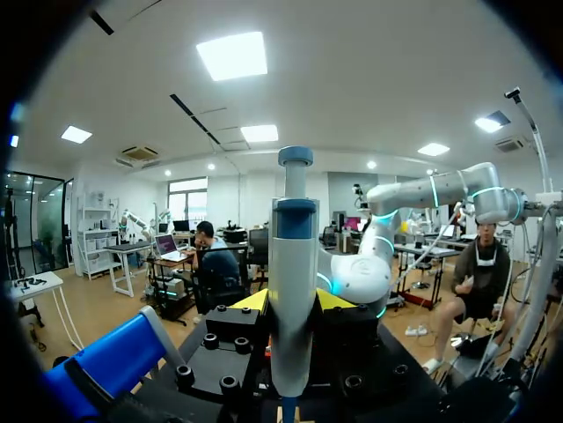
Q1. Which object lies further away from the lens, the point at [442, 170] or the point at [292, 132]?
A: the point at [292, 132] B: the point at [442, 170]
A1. B

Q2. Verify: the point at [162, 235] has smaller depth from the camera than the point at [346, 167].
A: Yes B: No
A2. A

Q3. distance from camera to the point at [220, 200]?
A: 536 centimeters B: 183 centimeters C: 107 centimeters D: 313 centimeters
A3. A

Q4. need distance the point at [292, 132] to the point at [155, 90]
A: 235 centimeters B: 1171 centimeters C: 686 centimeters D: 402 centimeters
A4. A

